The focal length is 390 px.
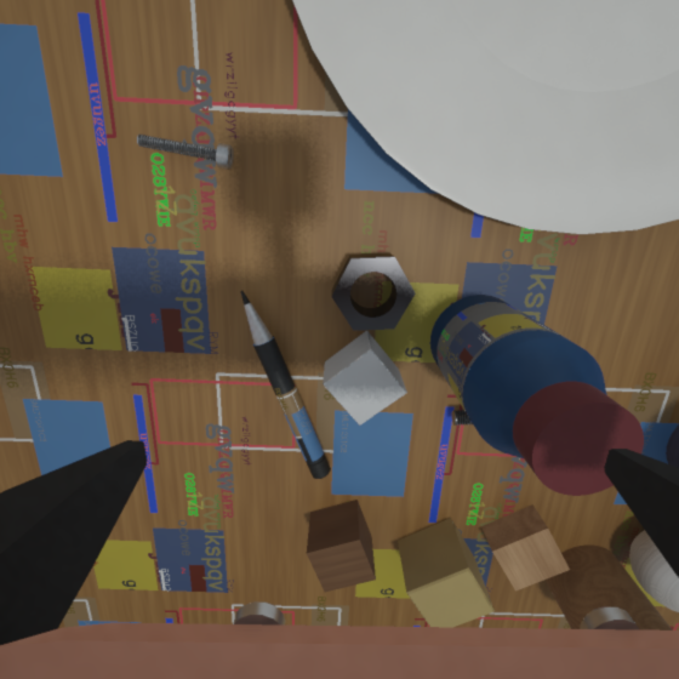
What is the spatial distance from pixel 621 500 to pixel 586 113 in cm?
20.9

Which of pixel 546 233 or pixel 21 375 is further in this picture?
pixel 21 375

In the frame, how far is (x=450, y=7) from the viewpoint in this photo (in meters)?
0.148

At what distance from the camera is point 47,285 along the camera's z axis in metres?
0.188

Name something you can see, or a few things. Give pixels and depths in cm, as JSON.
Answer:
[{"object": "block", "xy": [341, 546], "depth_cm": 20.3}, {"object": "cube", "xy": [363, 378], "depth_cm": 17.4}, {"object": "bolt", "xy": [190, 149], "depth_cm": 16.2}, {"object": "bottle", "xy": [532, 393], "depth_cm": 11.7}, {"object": "pen", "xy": [286, 393], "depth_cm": 19.4}, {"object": "nut", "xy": [382, 312], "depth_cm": 17.9}]

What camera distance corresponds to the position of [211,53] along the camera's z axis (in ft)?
0.514

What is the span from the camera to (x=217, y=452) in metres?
0.218

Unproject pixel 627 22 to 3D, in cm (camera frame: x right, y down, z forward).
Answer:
(11.0, -12.1, 15.0)

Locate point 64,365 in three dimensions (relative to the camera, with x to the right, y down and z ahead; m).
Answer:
(-0.141, 0.013, 0.201)

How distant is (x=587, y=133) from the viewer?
0.158m

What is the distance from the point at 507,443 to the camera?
12.6 cm

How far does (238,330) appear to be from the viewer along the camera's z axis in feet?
0.639

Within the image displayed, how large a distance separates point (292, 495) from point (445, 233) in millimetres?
166

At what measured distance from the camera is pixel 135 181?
0.172m

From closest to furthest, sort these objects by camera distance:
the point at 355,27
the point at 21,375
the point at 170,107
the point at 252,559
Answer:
the point at 355,27 < the point at 170,107 < the point at 21,375 < the point at 252,559

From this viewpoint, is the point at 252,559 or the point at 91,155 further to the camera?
the point at 252,559

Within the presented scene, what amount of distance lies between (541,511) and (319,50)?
10.15 inches

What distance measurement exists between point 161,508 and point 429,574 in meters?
0.157
